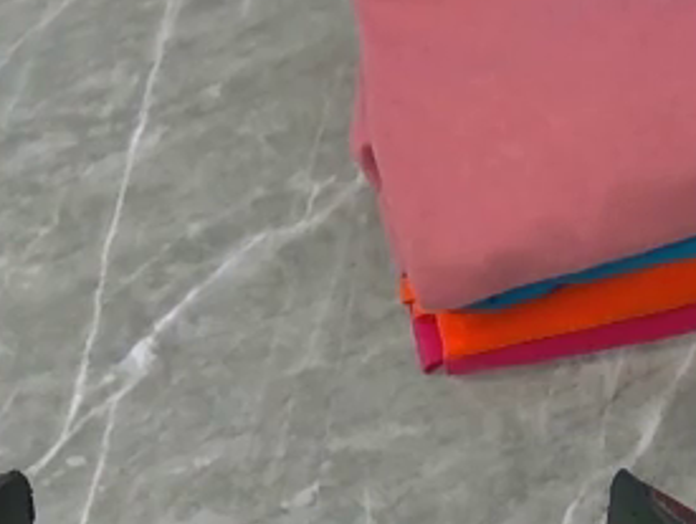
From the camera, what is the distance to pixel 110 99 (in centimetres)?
52.4

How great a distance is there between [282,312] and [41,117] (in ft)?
0.59

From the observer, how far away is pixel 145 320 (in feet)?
1.50

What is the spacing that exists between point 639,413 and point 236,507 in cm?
16.8

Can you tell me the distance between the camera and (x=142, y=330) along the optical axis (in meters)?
0.46

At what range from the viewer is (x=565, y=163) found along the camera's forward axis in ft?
1.11

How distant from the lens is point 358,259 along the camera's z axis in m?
0.45

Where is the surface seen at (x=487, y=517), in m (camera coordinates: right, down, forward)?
(0.055, 0.101, 0.385)

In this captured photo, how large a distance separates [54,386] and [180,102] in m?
0.16

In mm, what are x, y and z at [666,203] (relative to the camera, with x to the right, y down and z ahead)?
(104, -18, 327)

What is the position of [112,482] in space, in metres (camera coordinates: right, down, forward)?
(-0.102, 0.095, 0.423)

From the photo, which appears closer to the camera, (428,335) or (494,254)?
(494,254)

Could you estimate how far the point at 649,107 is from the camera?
335mm

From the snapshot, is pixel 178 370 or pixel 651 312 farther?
pixel 178 370

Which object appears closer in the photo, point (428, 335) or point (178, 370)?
point (428, 335)

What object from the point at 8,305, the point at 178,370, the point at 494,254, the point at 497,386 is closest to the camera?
the point at 494,254

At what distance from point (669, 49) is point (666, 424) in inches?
5.64

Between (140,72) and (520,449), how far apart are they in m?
0.28

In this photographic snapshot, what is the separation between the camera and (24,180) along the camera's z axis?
51.1cm

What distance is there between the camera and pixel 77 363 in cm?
45.4

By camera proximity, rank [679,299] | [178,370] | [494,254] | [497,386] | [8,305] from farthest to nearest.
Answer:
[8,305]
[178,370]
[497,386]
[679,299]
[494,254]

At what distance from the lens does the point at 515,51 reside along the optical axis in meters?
0.37

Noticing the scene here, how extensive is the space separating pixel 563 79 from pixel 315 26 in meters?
0.20
